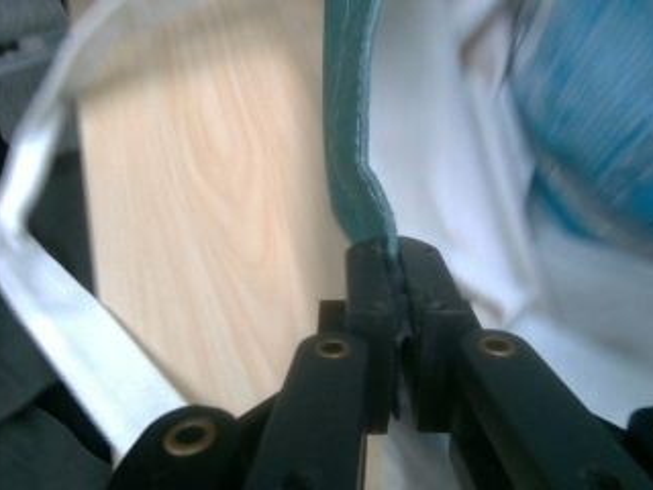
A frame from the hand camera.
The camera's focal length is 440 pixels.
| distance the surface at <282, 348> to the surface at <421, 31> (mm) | 155 |
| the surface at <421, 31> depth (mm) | 204 |
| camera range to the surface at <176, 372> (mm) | 167 |
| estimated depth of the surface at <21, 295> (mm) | 178 |
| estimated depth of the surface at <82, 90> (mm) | 231 |
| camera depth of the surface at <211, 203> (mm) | 195 |
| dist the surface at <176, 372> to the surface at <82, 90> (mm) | 158 |
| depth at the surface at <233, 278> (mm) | 180 |
